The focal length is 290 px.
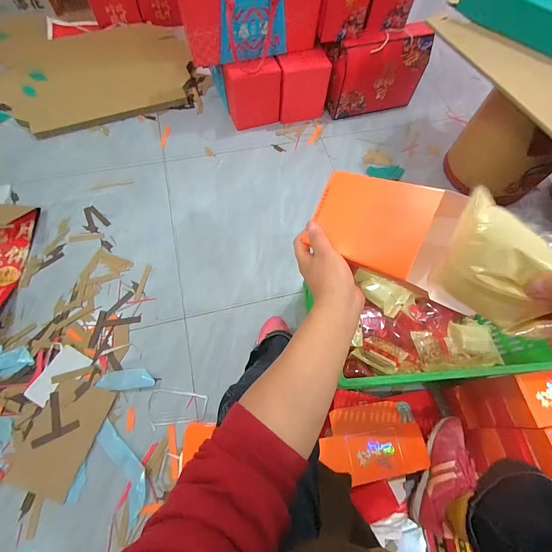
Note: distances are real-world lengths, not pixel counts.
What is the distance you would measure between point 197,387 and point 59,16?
6.502ft

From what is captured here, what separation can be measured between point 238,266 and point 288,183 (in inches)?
14.78

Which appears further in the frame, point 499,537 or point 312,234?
point 499,537

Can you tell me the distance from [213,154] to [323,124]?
46.6 cm

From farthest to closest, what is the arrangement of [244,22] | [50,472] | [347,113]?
[347,113]
[244,22]
[50,472]

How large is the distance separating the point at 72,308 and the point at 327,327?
83.2 centimetres

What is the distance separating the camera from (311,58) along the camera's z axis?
1.036 metres

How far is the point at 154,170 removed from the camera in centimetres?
107.3

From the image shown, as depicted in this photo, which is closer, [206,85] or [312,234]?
[312,234]

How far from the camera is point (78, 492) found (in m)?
0.653

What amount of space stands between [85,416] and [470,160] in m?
1.388

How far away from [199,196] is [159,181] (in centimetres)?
15.8

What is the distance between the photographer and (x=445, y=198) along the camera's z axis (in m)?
0.286

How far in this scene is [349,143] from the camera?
3.749 ft

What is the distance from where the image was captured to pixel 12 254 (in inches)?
37.04

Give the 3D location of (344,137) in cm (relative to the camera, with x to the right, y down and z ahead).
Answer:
(27.1, -54.9, 115.6)

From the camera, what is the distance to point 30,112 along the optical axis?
1175 millimetres

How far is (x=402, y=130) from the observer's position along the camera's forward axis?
47.01 inches

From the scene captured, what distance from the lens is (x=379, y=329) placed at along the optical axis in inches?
29.85

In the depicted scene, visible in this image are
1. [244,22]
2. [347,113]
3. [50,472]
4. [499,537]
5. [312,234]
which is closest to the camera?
[312,234]

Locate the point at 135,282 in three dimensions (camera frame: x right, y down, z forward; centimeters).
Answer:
(-42.1, 2.0, 87.5)

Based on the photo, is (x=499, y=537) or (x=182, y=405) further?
(x=182, y=405)

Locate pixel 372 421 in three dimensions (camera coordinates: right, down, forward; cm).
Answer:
(22.4, 33.5, 67.2)
